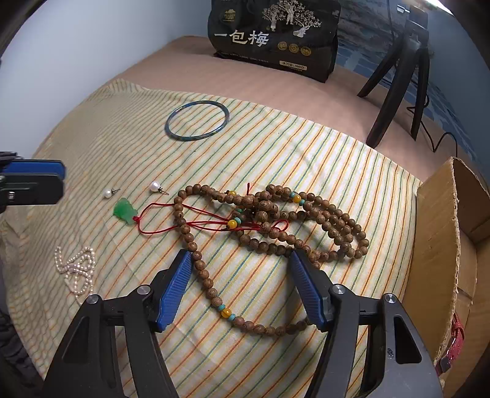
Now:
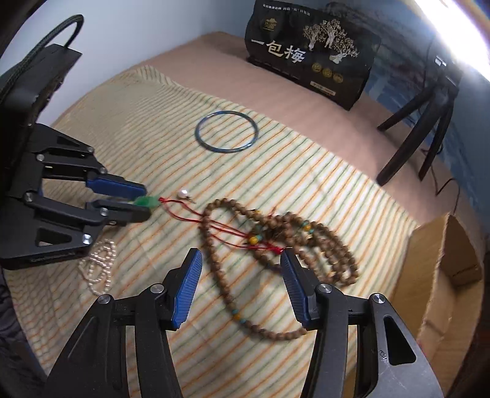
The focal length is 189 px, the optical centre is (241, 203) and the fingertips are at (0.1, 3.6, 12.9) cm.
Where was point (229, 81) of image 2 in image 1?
[197, 77]
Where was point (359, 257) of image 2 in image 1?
[364, 223]
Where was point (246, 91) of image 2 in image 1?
[214, 81]
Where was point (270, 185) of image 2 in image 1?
[246, 162]
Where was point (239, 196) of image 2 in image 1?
[213, 178]
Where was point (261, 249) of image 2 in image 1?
[245, 230]
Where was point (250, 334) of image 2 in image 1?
[245, 332]
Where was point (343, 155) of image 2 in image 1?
[323, 122]
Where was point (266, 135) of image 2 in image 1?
[237, 116]
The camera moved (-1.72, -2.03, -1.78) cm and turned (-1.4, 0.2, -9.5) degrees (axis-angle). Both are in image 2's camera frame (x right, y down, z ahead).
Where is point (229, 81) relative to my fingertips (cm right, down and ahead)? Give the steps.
In image 1: (197, 77)
Lens distortion: too large to triangulate
Estimated depth ≈ 26.0 cm
Right of the camera ≈ -1.9 cm
Down from the camera ≈ -19.7 cm
From the fingertips = (right, down, depth) − fingertips = (-1.9, -19.7, 26.0) − (0.1, 3.6, 12.9) = (-2.0, -23.3, 13.1) cm
Between the fingers? no
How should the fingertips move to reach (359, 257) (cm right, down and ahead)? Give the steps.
In image 1: (364, 223)
Lens distortion: too large to triangulate
Estimated depth ≈ 14.2 cm
Right of the camera ≈ 10.8 cm
Down from the camera ≈ 4.9 cm
From the fingertips = (right, down, depth) − fingertips = (10.8, 4.9, 14.2) − (0.1, 3.6, 12.9) = (10.7, 1.3, 1.3) cm
Between the fingers? no
